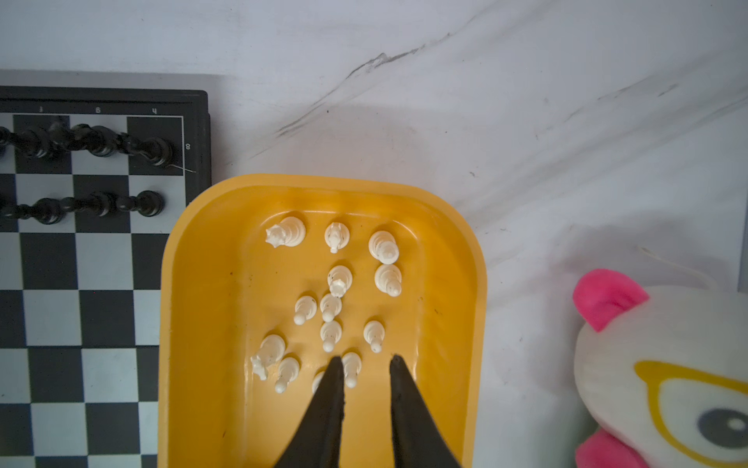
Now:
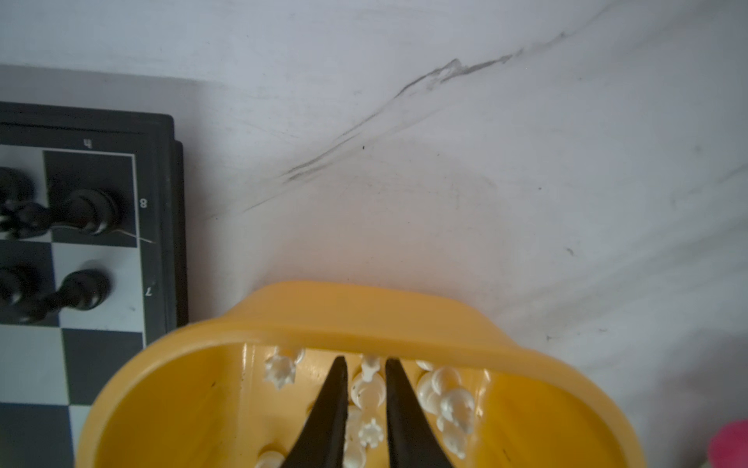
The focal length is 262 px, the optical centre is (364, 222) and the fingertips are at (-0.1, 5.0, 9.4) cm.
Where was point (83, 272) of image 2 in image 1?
[149, 191]
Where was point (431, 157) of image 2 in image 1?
[372, 115]
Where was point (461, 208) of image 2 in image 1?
[395, 148]
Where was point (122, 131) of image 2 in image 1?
[176, 101]
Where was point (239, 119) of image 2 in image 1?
[246, 98]
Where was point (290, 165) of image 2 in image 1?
[280, 126]
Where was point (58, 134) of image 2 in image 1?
[136, 106]
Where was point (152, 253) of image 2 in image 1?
[193, 178]
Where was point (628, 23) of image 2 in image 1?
[491, 24]
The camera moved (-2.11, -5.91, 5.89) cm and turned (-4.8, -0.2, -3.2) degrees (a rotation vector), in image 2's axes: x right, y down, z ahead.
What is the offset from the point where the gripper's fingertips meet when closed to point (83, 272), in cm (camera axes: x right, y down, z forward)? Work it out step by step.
In image 1: (149, 191)
Lens distortion: small
With the camera's turn undone = (149, 191) rotated by (4.8, 0.2, 3.2) degrees = (150, 156)
Parallax in y = 156 − 272 = -116 px
Pixels from centre = 156 − 222 = -66 px
Depth = (focal length × move down − pixels from centre × move ahead) ÷ parallax = (262 × (-5.91) − (-66) × 5.89) ÷ (-116) = (-1548.42 − (-388.74)) ÷ (-116) = -1159.68 ÷ (-116) = 10.0 cm
Right of the camera = (x − centre x) × depth ÷ focal length = (83 − 364) × 10.0 ÷ 262 = -10.7 cm
Down from the camera = (y − centre y) × depth ÷ focal length = (272 − 222) × 10.0 ÷ 262 = 1.9 cm
Offset = (right, down, depth) − fingertips = (-10.7, 1.9, 10.0) − (-0.1, 5.0, 9.4) = (-10.6, -3.1, 0.6) cm
If I closed now, would that point be between the fingertips? no
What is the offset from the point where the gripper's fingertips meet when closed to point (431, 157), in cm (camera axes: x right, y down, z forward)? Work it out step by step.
In image 1: (372, 115)
Lens distortion: small, but non-square pixels can throw off triangulation
Depth by eye ≈ 12.5 cm
Right of the camera ≈ 3.2 cm
Down from the camera ≈ -2.9 cm
Offset = (right, down, depth) − fingertips = (3.2, -2.9, 12.5) − (-0.1, 5.0, 9.4) = (3.3, -7.9, 3.1) cm
If I closed now, would that point be between the fingertips? no
